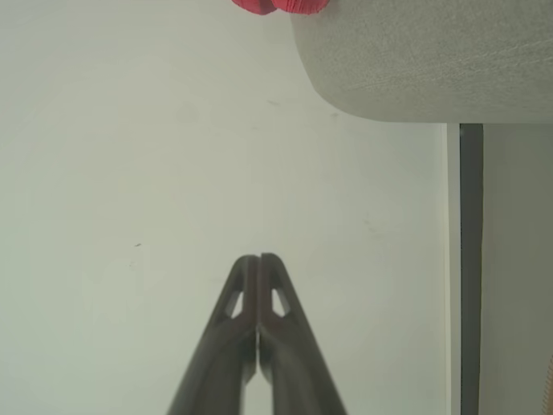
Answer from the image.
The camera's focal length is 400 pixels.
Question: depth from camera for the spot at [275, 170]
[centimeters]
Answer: about 60.9 cm

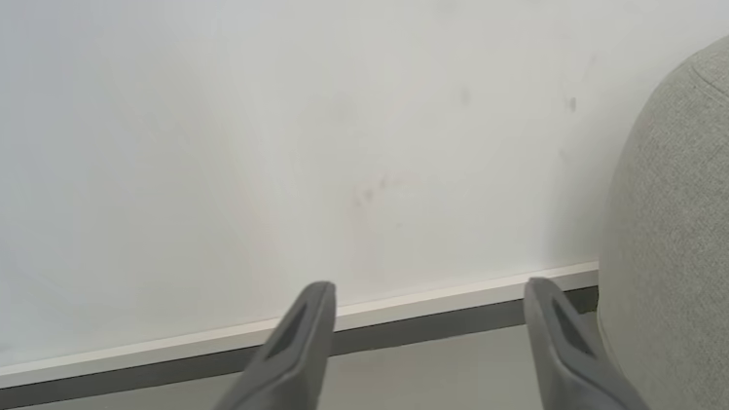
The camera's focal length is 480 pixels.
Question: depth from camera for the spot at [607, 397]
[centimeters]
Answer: about 6.9 cm

